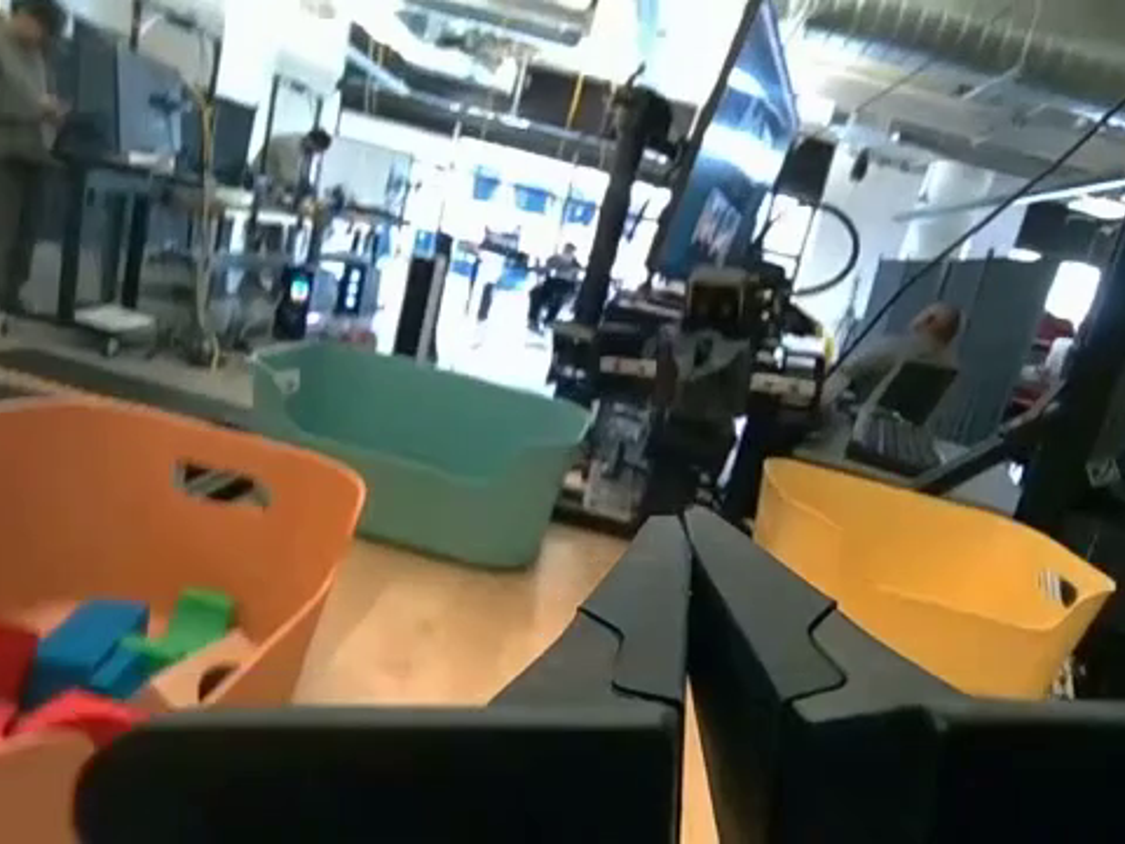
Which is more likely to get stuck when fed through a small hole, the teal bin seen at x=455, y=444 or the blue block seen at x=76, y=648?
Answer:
The teal bin.
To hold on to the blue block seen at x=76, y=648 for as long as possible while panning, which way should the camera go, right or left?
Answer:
Left.
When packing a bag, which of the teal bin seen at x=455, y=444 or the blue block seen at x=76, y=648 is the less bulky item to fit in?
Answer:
The blue block.
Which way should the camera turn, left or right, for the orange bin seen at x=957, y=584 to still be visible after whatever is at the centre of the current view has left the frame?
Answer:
Right.
